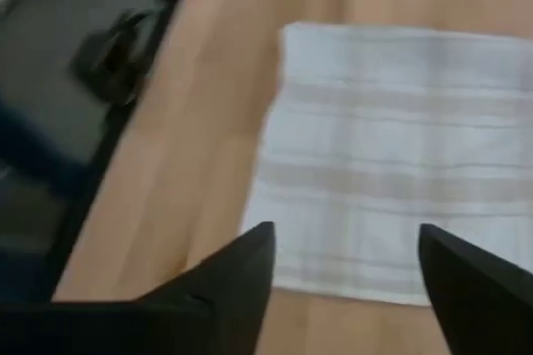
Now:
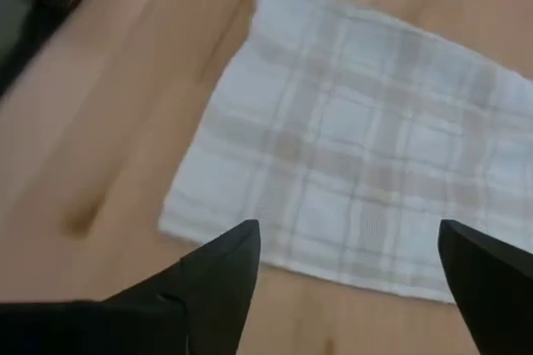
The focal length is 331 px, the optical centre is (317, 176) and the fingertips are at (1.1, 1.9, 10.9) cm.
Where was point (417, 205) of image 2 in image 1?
[481, 210]
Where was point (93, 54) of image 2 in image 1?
[157, 134]
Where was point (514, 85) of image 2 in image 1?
out of view
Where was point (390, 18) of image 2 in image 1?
[413, 30]
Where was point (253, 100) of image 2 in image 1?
[297, 143]
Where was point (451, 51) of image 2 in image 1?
[486, 44]
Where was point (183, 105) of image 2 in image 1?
[237, 161]
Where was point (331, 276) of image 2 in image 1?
[404, 299]
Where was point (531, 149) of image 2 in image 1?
out of view
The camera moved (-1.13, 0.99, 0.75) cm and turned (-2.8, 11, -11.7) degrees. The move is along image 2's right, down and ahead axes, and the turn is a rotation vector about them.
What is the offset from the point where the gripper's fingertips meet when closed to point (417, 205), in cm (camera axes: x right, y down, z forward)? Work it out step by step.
Match in image 1: (481, 210)
Lens distortion: small
Corrected for the turn = (481, 210) rotated by (2.8, -11, 11.7) degrees = (400, 216)
Parallax in x = 400 − 417 = -17 px
Pixels from centre = 400 − 317 = 83 px
Depth = (focal length × move right − pixels from centre × move ahead) ÷ parallax = (331 × (-1.13) − 83 × 0.75) ÷ (-17) = (-374.03 − 62.25) ÷ (-17) = -436.28 ÷ (-17) = 25.7 cm
Right of the camera = (x − centre x) × depth ÷ focal length = (417 − 317) × 25.7 ÷ 331 = 7.8 cm
Down from the camera = (y − centre y) × depth ÷ focal length = (205 − 176) × 25.7 ÷ 331 = 2.3 cm
From the fingertips = (right, down, depth) − fingertips = (7.8, 2.3, 25.7) − (1.1, 1.9, 10.9) = (6.7, 0.4, 14.8) cm
Between the fingers? no
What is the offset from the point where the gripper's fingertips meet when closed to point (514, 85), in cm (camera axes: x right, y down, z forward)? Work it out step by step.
Match in image 1: out of view, so can't triangulate
Estimated depth ≈ 29.2 cm
Right of the camera = (x − centre x) × depth ÷ focal length = (514 − 317) × 29.2 ÷ 331 = 17.4 cm
Down from the camera = (y − centre y) × depth ÷ focal length = (85 − 176) × 29.2 ÷ 331 = -8.0 cm
From the fingertips = (right, down, depth) − fingertips = (17.4, -8.0, 29.2) − (1.1, 1.9, 10.9) = (16.3, -9.9, 18.3) cm
Between the fingers? no
